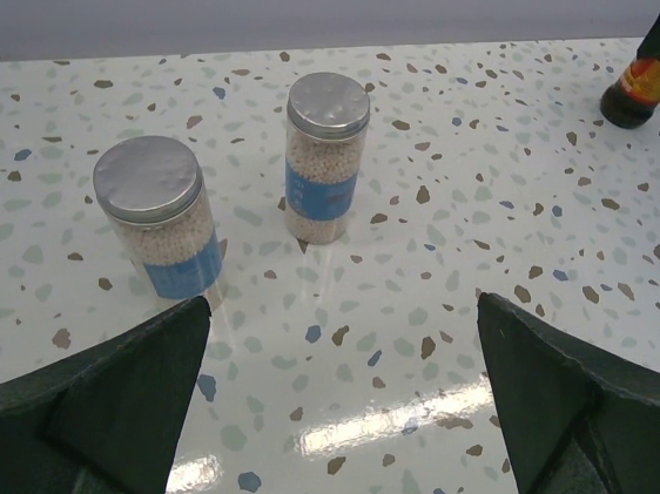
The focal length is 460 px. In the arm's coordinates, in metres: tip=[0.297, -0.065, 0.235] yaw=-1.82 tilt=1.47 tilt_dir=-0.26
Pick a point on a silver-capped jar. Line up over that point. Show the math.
Silver-capped jar: at (329, 105)
Going straight down, the gripper lands at: (314, 440)
Offset right in the image ≈ -0.008 m, ignoring height (the point only appears right of the landing spot because of the viewpoint)
Offset up in the image ≈ 0.184 m
Image right, in the arm's axes = (cos(yaw), sin(yaw)) = (cos(-1.82), sin(-1.82)) = (-0.247, -0.969)
Image up, in the arm's axes = (-sin(yaw), cos(yaw)) = (0.969, -0.247)
Move = offset right × image right + offset up × image up = -0.008 × (-0.247, -0.969) + 0.184 × (0.969, -0.247) = (0.180, -0.038) m
Target = tip + move = (0.297, -0.065) + (0.180, -0.038) = (0.477, -0.103) m
Length of the move = √(0.180² + (-0.038)²) = 0.184 m
Already lined up (within 0.02 m)? 0.184 ≥ 0.02, so no
